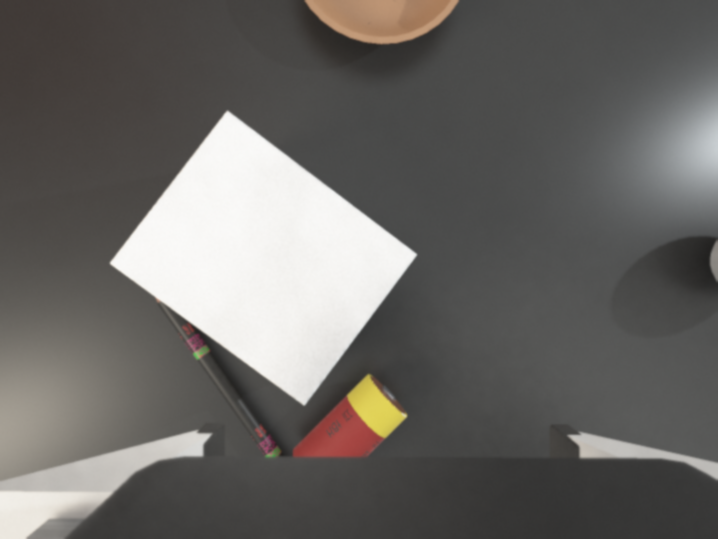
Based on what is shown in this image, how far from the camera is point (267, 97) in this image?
8.07 inches

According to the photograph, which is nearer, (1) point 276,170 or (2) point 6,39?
(1) point 276,170

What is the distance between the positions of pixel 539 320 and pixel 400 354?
0.243 feet

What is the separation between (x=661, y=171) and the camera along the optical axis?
0.214 meters

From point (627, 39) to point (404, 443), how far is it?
0.782 feet

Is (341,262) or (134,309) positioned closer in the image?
(341,262)

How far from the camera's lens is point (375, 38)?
7.45 inches

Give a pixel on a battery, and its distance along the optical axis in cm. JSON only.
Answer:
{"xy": [355, 423], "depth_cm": 18.2}

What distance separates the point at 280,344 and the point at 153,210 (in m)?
0.065

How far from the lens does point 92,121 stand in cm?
20.1

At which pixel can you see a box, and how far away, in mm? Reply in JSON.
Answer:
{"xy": [263, 258], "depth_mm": 146}

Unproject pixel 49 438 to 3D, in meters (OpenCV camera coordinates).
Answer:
(-0.151, 0.082, 0.200)

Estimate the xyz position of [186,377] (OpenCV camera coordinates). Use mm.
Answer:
(-85, 54, 203)

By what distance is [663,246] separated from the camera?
0.215 metres

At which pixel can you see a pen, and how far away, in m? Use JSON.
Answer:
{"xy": [221, 381], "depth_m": 0.197}

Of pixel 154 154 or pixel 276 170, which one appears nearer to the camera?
pixel 276 170

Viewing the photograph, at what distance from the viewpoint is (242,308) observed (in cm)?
14.6

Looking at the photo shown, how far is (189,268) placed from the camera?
145 millimetres

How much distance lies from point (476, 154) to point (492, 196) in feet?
0.075

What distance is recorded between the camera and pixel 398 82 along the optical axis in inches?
8.19
